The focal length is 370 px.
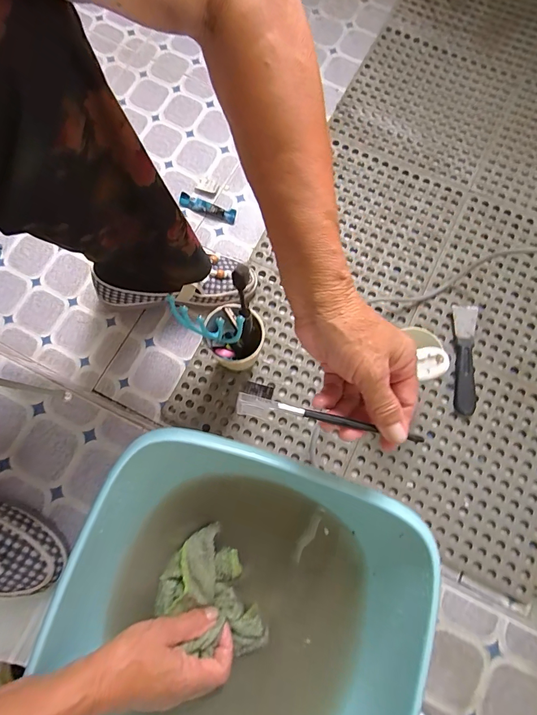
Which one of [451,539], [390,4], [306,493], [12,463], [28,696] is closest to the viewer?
[28,696]

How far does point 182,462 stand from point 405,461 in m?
0.333

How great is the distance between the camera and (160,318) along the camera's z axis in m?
0.613

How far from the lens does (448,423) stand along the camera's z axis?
0.564 m

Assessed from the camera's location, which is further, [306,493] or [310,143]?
[306,493]

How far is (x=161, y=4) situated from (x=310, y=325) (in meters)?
0.207

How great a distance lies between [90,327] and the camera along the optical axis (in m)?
0.616

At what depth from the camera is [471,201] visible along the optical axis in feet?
2.138

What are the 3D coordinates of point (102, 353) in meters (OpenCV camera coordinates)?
(-0.269, -0.007, 0.604)

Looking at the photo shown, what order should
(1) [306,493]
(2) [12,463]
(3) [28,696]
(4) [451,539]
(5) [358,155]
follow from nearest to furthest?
(3) [28,696] → (1) [306,493] → (2) [12,463] → (4) [451,539] → (5) [358,155]

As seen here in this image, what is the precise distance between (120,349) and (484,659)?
0.623m

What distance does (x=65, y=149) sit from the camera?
0.696 ft

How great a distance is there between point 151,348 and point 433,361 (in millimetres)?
419

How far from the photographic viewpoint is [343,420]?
0.928 feet

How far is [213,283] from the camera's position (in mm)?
575

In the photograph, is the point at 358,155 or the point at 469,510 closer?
the point at 469,510

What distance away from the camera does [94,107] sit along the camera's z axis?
208 millimetres

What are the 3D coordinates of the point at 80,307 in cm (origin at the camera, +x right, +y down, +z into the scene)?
(-31.3, -8.3, 62.0)

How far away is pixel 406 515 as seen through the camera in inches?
13.35

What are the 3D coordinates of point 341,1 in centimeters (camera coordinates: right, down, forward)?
(15.3, -75.1, 78.4)

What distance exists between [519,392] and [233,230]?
534 millimetres

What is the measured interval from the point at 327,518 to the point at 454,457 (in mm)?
253

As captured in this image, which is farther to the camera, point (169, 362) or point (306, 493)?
point (169, 362)
